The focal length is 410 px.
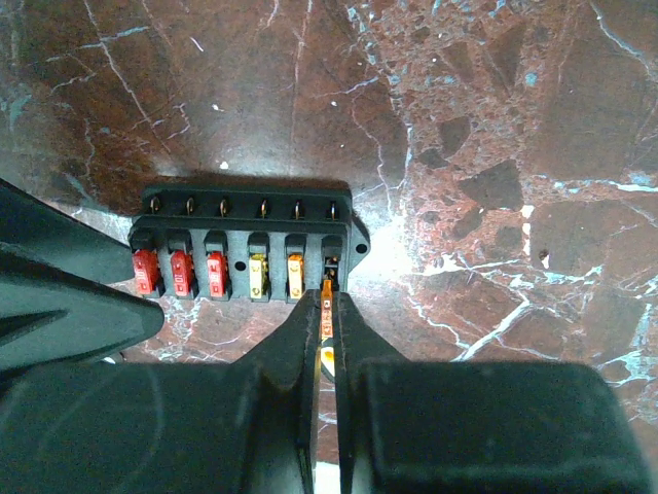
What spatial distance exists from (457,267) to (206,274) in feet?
0.39

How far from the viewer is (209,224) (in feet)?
0.54

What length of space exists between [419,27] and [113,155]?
0.14m

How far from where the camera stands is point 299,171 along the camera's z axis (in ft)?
0.58

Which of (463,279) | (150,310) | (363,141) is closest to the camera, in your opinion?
(150,310)

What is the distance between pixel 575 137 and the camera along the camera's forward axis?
0.17m

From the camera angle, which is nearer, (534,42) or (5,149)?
(534,42)

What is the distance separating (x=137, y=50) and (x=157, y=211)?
63mm

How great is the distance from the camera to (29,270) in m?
0.11

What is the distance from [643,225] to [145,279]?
0.23m

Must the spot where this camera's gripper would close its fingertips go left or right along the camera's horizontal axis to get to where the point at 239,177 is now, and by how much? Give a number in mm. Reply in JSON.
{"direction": "left", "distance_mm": 36}

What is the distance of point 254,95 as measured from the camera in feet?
0.53

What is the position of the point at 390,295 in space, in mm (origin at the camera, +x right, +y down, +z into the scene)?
(30, 24, 211)

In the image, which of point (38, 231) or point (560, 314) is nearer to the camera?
point (38, 231)

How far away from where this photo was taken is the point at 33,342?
12.1 cm

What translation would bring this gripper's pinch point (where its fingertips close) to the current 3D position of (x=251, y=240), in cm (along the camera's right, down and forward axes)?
(-2.7, -2.2, 1.3)

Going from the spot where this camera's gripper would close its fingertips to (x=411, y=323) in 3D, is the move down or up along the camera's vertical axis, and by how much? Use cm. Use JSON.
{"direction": "down", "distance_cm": 2.2}

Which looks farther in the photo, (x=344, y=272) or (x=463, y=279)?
(x=463, y=279)

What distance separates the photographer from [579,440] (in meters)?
0.03

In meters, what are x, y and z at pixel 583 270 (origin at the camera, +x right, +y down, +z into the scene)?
(0.127, 0.010, 0.202)

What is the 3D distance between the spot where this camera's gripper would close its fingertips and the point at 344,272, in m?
0.03

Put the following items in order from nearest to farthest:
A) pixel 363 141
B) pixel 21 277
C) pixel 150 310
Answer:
pixel 21 277
pixel 150 310
pixel 363 141

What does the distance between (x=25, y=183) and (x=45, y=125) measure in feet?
0.10

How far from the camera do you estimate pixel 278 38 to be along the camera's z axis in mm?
152

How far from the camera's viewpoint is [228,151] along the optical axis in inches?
6.85

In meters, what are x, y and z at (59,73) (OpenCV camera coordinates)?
(-0.108, -0.070, 0.158)

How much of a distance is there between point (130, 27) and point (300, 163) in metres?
0.08
